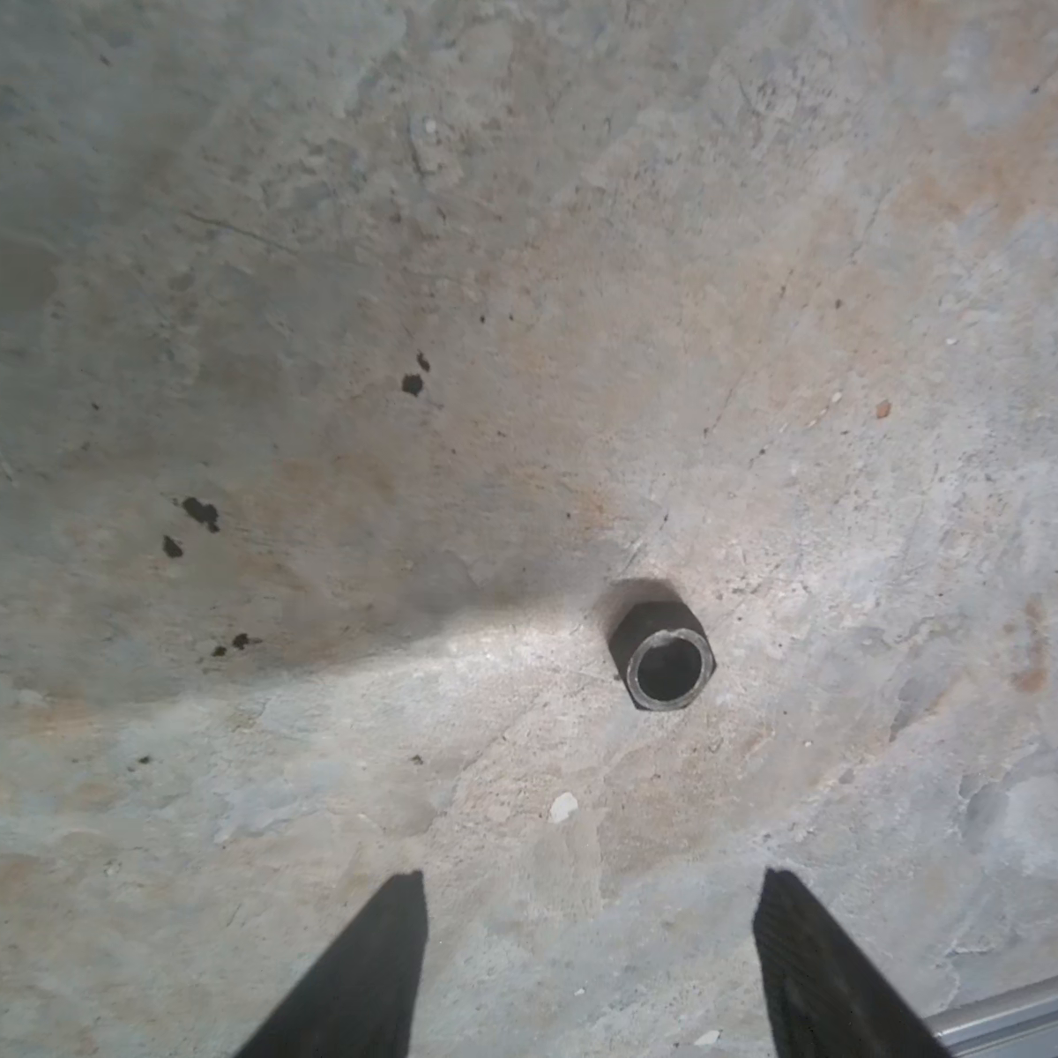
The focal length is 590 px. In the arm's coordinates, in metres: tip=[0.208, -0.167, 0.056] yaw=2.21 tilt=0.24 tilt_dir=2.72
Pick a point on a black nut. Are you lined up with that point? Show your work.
Black nut: at (662, 658)
Where the gripper would land: (543, 709)
Offset right in the image ≈ 0.025 m
Offset up in the image ≈ 0.015 m
Image right, in the arm's axes = (cos(yaw), sin(yaw)) = (cos(2.21), sin(2.21)) = (-0.597, 0.803)
Image up, in the arm's axes = (-sin(yaw), cos(yaw)) = (-0.803, -0.597)
Move = offset right × image right + offset up × image up = 0.025 × (-0.597, 0.803) + 0.015 × (-0.803, -0.597) = (-0.027, 0.011) m
Target = tip + move = (0.208, -0.167) + (-0.027, 0.011) = (0.181, -0.156) m
Length of the move = √((-0.027)² + 0.011²) = 0.029 m
Lined up (within 0.02 m)? 0.029 ≥ 0.02, so no
